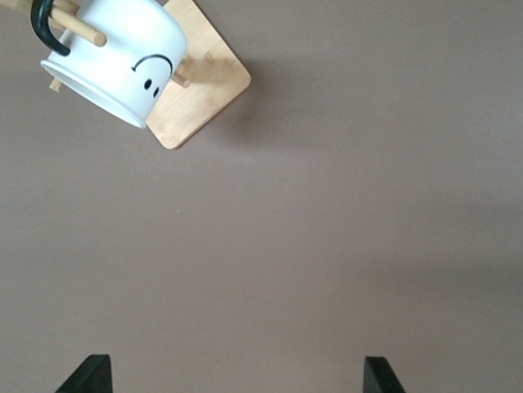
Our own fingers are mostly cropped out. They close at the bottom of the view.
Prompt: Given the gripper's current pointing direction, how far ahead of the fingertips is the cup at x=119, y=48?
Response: 17.7 cm

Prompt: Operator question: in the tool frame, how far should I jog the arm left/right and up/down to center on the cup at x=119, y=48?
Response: left: 10.1 cm, up: 17.7 cm

